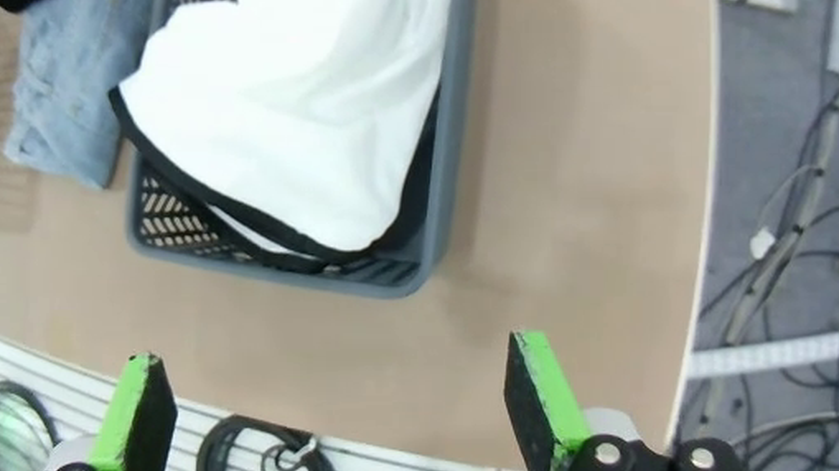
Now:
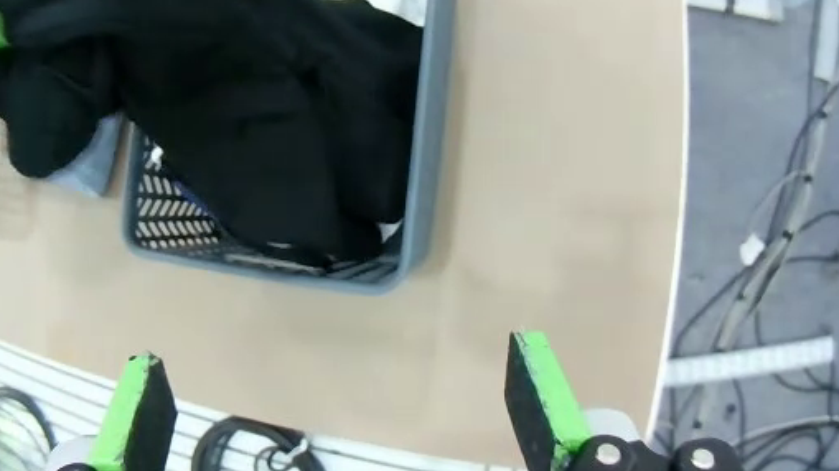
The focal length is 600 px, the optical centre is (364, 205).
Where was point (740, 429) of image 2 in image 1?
[747, 424]
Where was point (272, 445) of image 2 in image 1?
[280, 444]
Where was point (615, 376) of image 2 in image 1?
[637, 380]
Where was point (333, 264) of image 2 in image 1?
[347, 264]
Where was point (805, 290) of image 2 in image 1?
[814, 285]
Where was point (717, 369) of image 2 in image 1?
[726, 364]
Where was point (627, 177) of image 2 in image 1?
[653, 174]
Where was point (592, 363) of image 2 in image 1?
[614, 366]
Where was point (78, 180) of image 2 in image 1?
[80, 172]
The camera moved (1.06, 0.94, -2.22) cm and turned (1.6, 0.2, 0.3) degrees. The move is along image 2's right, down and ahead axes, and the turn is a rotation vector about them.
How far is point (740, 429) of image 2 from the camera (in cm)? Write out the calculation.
Same point in image 1: (747, 424)
Lens distortion: too large to triangulate
Depth by eye ≈ 115.1 cm
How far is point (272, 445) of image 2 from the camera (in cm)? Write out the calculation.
Same point in image 1: (280, 444)
Lens distortion: too large to triangulate
Depth by eye ≈ 66.0 cm
